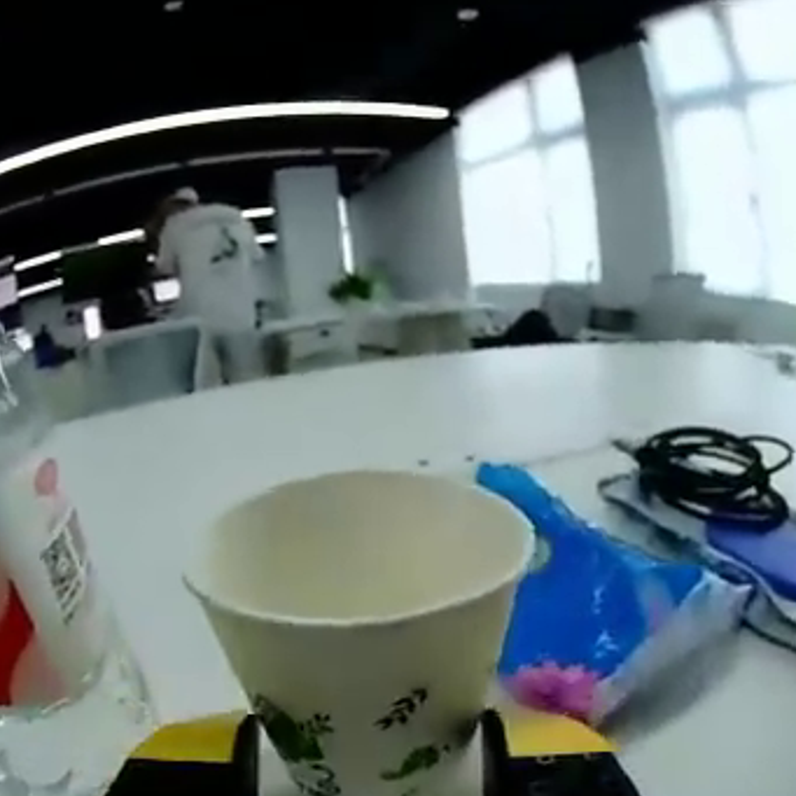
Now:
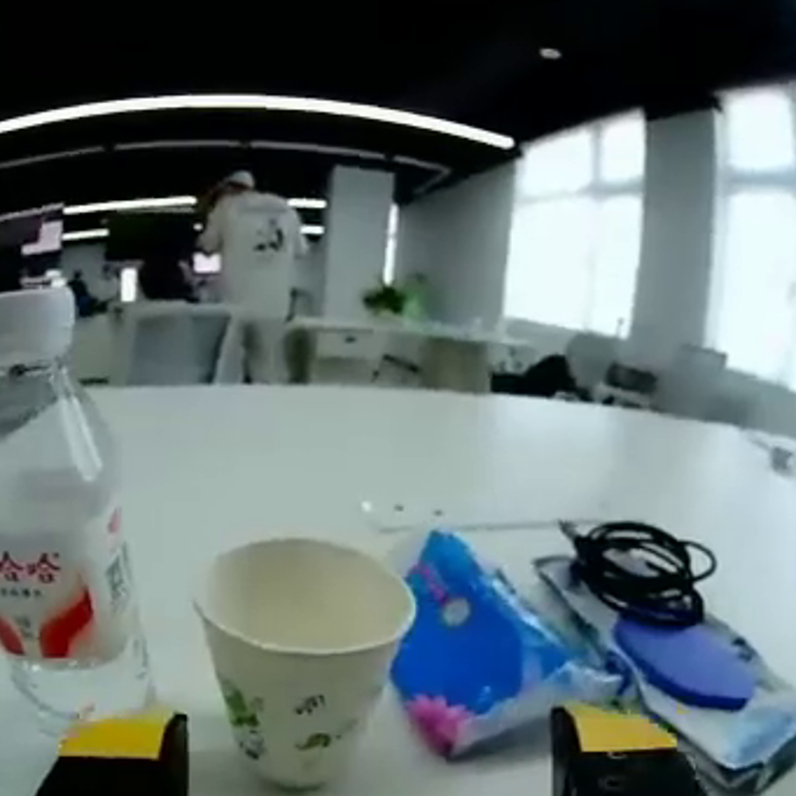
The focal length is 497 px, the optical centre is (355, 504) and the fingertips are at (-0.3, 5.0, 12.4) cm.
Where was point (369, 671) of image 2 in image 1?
[484, 631]
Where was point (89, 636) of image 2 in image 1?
[38, 662]
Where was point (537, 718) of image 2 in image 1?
[674, 660]
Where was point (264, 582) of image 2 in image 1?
[295, 539]
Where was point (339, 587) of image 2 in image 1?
[409, 521]
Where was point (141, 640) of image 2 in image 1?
[131, 664]
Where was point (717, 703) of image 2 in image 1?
out of view
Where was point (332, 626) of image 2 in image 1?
[415, 576]
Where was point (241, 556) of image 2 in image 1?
[252, 511]
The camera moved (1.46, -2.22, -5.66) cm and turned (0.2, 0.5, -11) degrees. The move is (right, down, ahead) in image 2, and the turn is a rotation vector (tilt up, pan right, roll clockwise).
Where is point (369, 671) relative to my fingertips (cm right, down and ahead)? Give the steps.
Same point in image 1: (484, 631)
Lens distortion: small
With the camera's turn undone = (484, 631) rotated by (-0.2, -0.5, 11) degrees = (453, 654)
Disparity in x = 453 - 369 = 84 px
Pixels from centre = 453 - 355 = 98 px
Depth = (focal length * move right - pixels from centre * move ahead) / disparity = (497 * 1.46 - 98 * (-5.66)) / 84 = (725.62 - (-554.68)) / 84 = 1280.3 / 84 = 15.2 cm
Right of the camera ~ 0.5 cm
Down from the camera ~ 5.3 cm
From the fingertips = (right, down, depth) - fingertips = (0.5, 5.3, 15.2) - (-0.3, 5.0, 12.4) = (0.8, 0.3, 2.8) cm
Would closing now pinch that exact spot? no
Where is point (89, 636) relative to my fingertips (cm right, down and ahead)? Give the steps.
Same point in image 1: (38, 662)
Lens distortion: too large to triangulate
Depth by eye ~ 13.6 cm
Right of the camera ~ -8.4 cm
Down from the camera ~ 4.1 cm
From the fingertips = (right, down, depth) - fingertips = (-8.4, 4.1, 13.6) - (-0.3, 5.0, 12.4) = (-8.1, -0.9, 1.2) cm
Would closing now pinch that exact spot? no
